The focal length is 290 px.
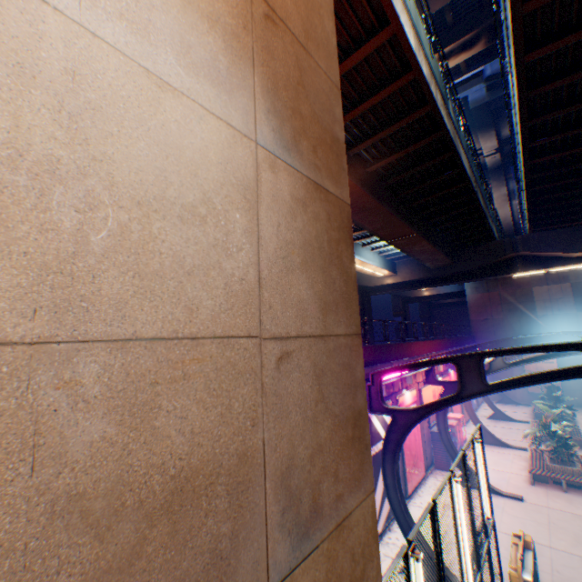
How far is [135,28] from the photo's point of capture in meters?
1.60

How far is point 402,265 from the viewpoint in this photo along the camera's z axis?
30.2 meters

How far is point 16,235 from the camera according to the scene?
1100mm

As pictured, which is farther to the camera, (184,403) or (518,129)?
(518,129)

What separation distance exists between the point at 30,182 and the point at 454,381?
17.7 meters

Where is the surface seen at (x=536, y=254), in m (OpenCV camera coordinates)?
(20.17, -3.03, 23.95)

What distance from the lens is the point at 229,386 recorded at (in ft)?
5.72

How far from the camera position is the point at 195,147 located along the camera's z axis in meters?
1.80

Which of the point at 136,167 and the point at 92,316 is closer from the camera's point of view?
the point at 92,316

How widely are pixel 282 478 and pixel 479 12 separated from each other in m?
31.9

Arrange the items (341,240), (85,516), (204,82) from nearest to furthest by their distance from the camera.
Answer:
(85,516) < (204,82) < (341,240)

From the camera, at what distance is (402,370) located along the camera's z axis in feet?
32.6

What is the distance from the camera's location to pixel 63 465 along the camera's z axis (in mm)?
1108

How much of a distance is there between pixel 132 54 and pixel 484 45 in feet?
103

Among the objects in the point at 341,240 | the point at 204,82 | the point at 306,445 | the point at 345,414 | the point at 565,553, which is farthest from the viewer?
the point at 565,553

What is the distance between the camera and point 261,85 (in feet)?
7.91

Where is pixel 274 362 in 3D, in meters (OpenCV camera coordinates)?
(-0.12, 0.51, 2.06)

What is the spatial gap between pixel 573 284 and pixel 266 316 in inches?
1556

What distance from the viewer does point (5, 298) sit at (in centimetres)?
105

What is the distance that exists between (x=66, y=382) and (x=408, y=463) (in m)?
16.4

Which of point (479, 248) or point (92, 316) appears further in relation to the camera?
point (479, 248)

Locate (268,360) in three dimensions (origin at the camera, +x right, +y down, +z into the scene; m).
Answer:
(-0.15, 0.48, 2.02)

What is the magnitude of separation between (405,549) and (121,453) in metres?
4.05
